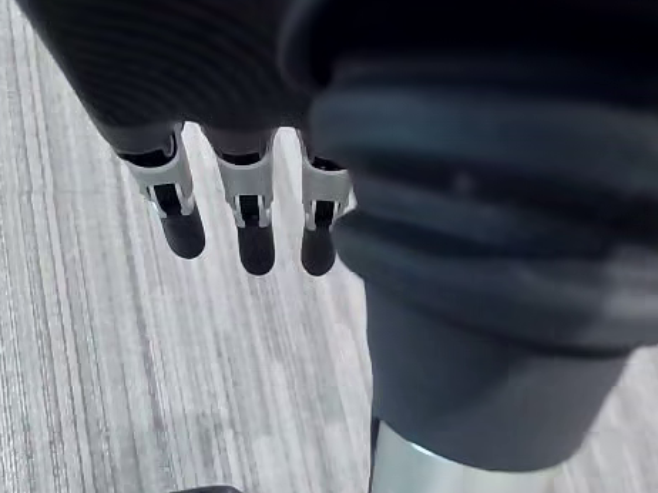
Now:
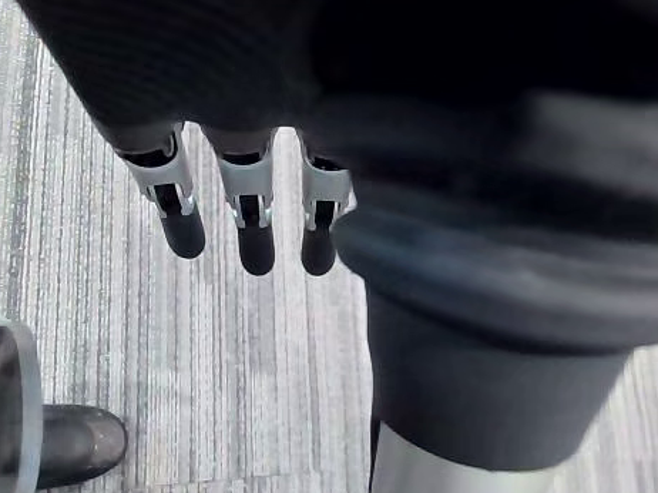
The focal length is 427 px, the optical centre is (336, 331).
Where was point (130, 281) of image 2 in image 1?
[232, 377]
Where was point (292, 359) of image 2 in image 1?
[362, 403]
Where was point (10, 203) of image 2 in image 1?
[144, 345]
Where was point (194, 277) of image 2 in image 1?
[274, 359]
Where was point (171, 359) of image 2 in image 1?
[273, 427]
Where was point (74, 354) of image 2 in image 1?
[209, 440]
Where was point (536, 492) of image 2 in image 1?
on the gripper
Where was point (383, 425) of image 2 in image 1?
on the gripper
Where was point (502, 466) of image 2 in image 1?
on the gripper
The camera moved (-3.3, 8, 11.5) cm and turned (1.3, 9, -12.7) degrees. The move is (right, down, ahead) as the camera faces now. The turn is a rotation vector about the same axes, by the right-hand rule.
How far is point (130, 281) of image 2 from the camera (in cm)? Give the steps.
Match in image 1: (232, 377)
Lens distortion: small
Corrected for the turn = (232, 377) rotated by (-1.3, -9, 12.7) degrees = (148, 356)
Disparity in y = 356 - 281 = 75 px
Pixels from centre = 356 - 331 = 25 px
Depth = (focal length * move down - pixels from centre * move ahead) / disparity = (427 * 8 - 25 * 11.5) / 75 = (3416 - 287.5) / 75 = 3128.5 / 75 = 41.7 cm
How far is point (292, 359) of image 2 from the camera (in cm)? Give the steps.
Match in image 1: (362, 403)
Lens distortion: small
Corrected for the turn = (362, 403) rotated by (-1.3, -9, 12.7) degrees = (278, 410)
Disparity in y = 410 - 359 = 51 px
Pixels from centre = 410 - 331 = 79 px
Depth = (focal length * move down - pixels from centre * move ahead) / disparity = (427 * 8 - 79 * 11.5) / 51 = (3416 - 908.5) / 51 = 2507.5 / 51 = 49.2 cm
